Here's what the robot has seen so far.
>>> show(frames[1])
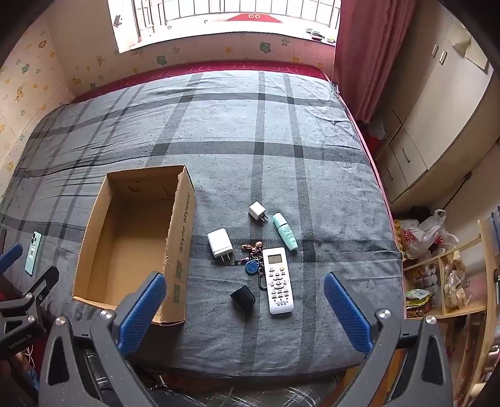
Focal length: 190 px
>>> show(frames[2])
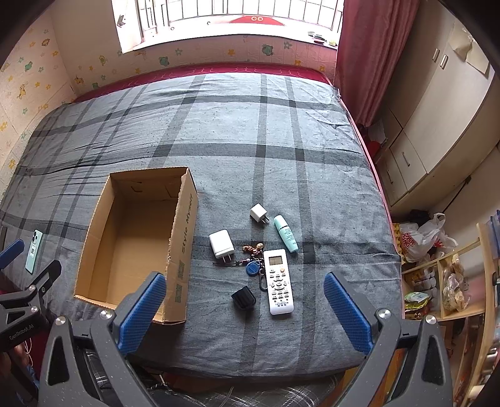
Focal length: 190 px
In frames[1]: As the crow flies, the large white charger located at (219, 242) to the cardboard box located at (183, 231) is 78 mm.
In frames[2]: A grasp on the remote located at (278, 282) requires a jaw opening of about 48 mm.
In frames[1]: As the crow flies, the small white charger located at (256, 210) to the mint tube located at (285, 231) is 77 mm.
